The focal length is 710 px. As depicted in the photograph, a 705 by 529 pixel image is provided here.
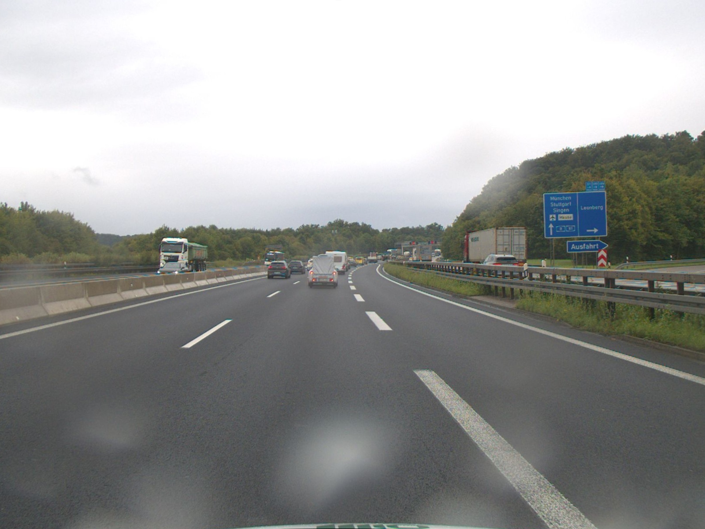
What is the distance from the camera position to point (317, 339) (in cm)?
1414

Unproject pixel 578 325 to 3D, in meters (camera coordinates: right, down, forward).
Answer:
(5.72, 1.47, 18.16)

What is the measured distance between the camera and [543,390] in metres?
8.69

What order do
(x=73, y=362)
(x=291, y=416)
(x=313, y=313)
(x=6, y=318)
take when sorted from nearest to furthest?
(x=291, y=416), (x=73, y=362), (x=6, y=318), (x=313, y=313)

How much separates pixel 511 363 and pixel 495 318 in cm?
884

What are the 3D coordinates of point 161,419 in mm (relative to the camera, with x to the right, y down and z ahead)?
(-1888, 1453, 6991)

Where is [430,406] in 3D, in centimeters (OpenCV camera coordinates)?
(85, 146, 773)

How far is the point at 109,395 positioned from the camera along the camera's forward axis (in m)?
8.13

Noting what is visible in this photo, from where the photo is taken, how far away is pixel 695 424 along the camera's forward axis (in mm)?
6968

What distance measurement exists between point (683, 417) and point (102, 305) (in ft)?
63.4

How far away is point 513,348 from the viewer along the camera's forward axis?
12906 mm

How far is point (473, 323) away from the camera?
18378mm

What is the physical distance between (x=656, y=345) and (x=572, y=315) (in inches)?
193

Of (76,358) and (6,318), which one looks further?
(6,318)

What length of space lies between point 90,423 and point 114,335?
831 centimetres

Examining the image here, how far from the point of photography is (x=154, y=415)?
279 inches

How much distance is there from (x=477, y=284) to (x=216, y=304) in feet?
43.6

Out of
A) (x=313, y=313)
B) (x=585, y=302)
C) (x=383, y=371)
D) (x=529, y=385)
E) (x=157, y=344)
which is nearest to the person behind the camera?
(x=529, y=385)

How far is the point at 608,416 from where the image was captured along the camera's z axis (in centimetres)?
729

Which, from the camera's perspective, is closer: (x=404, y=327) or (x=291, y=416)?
(x=291, y=416)

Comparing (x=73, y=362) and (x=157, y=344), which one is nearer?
(x=73, y=362)

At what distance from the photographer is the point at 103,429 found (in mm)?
6549

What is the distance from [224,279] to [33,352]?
3679 centimetres
